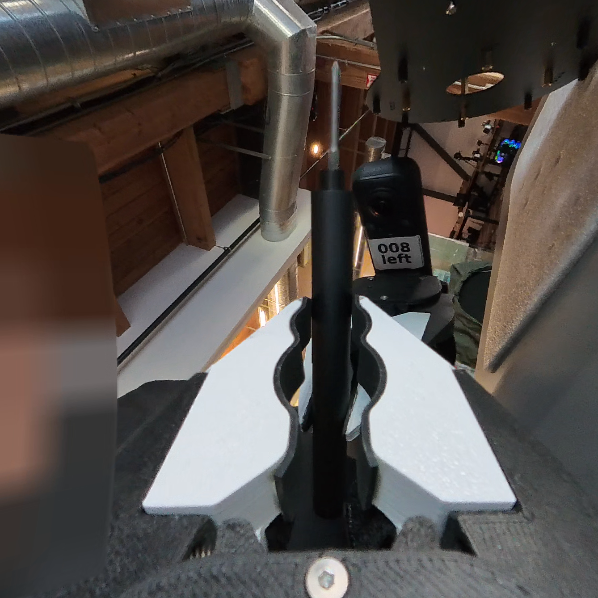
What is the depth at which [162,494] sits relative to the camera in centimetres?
6.5

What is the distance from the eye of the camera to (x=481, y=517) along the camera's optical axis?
0.056 meters

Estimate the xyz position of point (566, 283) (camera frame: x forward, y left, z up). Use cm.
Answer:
(16.3, -13.0, 0.6)

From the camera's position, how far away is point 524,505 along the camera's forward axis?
0.185 feet

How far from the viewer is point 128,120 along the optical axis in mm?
2164

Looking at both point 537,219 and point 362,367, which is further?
point 537,219

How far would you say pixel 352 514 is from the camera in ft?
0.573

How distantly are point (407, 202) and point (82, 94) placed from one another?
7.895 ft

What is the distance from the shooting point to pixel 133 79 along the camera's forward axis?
233.4cm

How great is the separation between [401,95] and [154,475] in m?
0.304

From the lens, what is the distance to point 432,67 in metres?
0.242

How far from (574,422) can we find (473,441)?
7.3 centimetres

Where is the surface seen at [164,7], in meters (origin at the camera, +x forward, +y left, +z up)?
(2.006, 0.641, 1.414)

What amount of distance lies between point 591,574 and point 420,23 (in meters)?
0.235

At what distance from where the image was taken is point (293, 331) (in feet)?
0.365

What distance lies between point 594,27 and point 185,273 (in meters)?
3.410

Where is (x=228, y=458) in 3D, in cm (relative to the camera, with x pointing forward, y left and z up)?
(7.1, 1.4, -3.2)

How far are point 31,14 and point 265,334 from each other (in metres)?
2.010

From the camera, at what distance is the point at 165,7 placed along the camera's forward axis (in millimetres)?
2014
